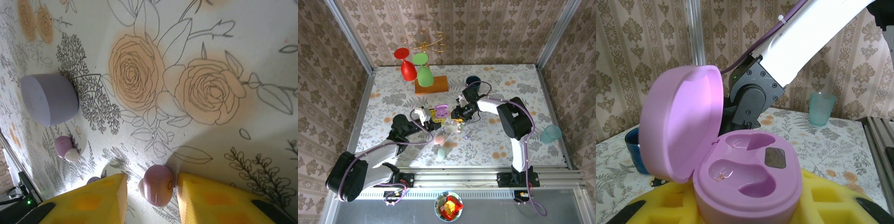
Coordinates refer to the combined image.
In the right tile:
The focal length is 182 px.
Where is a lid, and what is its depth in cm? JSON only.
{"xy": [682, 121], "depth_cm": 7.1}
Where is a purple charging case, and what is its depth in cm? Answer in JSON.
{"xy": [749, 182], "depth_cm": 6.6}
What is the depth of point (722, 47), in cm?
79.8
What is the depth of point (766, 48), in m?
0.227
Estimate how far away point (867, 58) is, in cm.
60.1
